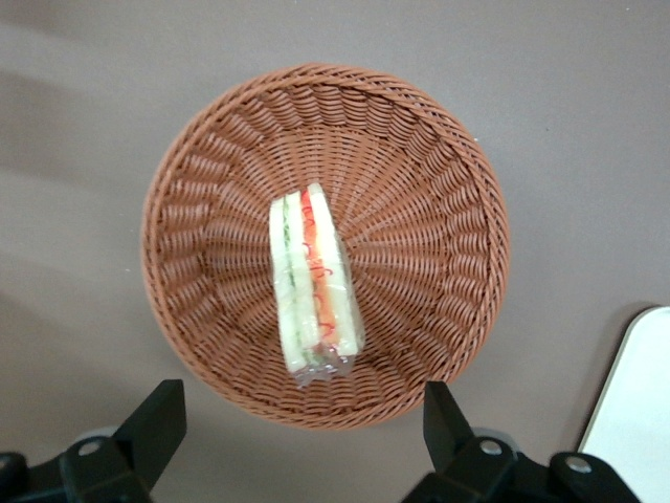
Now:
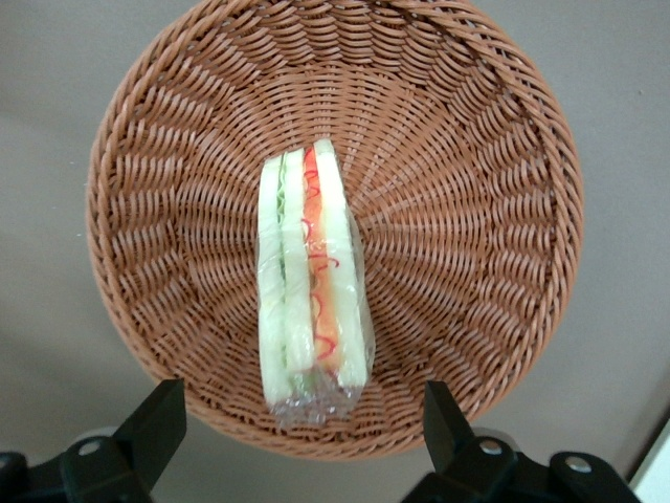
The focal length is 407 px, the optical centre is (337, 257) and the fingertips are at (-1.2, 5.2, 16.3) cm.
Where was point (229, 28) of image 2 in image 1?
[241, 111]
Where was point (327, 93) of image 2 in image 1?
[314, 148]
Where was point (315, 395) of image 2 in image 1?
[323, 364]
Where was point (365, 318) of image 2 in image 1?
[355, 310]
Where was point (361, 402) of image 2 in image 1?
[360, 383]
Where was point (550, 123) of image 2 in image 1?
[475, 160]
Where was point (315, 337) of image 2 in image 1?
[319, 323]
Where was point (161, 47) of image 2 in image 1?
[193, 128]
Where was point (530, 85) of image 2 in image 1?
[458, 135]
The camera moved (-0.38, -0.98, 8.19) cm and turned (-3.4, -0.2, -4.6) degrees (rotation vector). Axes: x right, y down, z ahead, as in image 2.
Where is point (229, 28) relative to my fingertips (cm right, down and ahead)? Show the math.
In image 1: (241, 111)
Lens distortion: small
With the camera's turn undone = (241, 111) rotated by (3.4, 0.2, 4.6) degrees = (253, 76)
Parallax in y = 76 - 28 = 48 px
Pixels from centre = 76 - 257 = -181 px
Depth = (focal length * move down - pixels from centre * move ahead) / parallax = (407 * (-0.98) - (-181) * 8.19) / 48 = (-398.86 - (-1482.39)) / 48 = 1083.53 / 48 = 22.6 cm
Right of the camera = (x - centre x) * depth / focal length = (229 - 337) * 22.6 / 407 = -6.0 cm
Down from the camera = (y - centre y) * depth / focal length = (28 - 257) * 22.6 / 407 = -12.7 cm
Offset = (right, down, depth) - fingertips = (-6.0, -12.7, 22.6) - (-1.2, 5.2, 16.3) = (-4.8, -17.9, 6.3) cm
Would the fingertips close on that exact spot? no
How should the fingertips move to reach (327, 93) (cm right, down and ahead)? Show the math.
In image 1: (314, 148)
Lens distortion: small
With the camera's turn undone = (314, 148) rotated by (3.4, 0.2, 4.6) degrees = (325, 120)
Parallax in y = 120 - 93 = 27 px
Pixels from centre = 120 - 257 = -137 px
Depth = (focal length * move down - pixels from centre * move ahead) / parallax = (407 * (-0.98) - (-137) * 8.19) / 27 = (-398.86 - (-1122.03)) / 27 = 723.17 / 27 = 26.8 cm
Right of the camera = (x - centre x) * depth / focal length = (327 - 337) * 26.8 / 407 = -0.7 cm
Down from the camera = (y - centre y) * depth / focal length = (93 - 257) * 26.8 / 407 = -10.8 cm
Offset = (right, down, depth) - fingertips = (-0.7, -10.8, 26.8) - (-1.2, 5.2, 16.3) = (0.5, -16.0, 10.5) cm
Would the fingertips close on that exact spot? no
